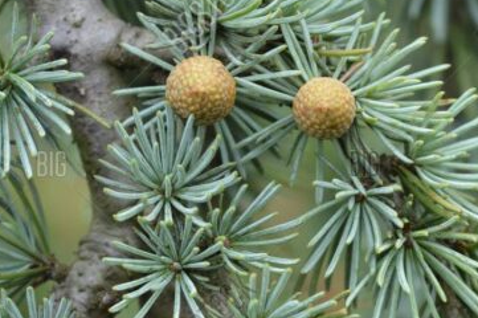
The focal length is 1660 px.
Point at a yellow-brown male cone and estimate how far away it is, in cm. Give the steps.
Location: (201, 89)
Endpoints: (170, 73), (233, 106)
Span in pixels = √((233 - 170)² + (106 - 73)²) = 71 px
True span ≈ 1.4 cm
Depth = focal length · true span / span in pixels = 1660 · 1.4 / 71 = 32.7 cm
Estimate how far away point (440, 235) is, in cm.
33.7
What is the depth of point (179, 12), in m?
0.34
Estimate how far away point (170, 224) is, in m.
0.32
